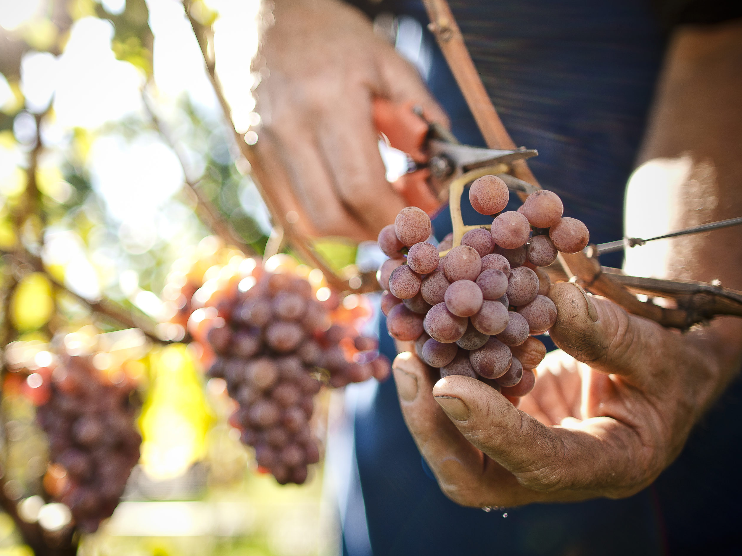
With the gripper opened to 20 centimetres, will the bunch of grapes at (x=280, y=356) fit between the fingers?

Yep

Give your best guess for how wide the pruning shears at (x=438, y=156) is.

Just about 4.4 centimetres.

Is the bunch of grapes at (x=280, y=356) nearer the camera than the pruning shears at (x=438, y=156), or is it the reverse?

The pruning shears, it seems.

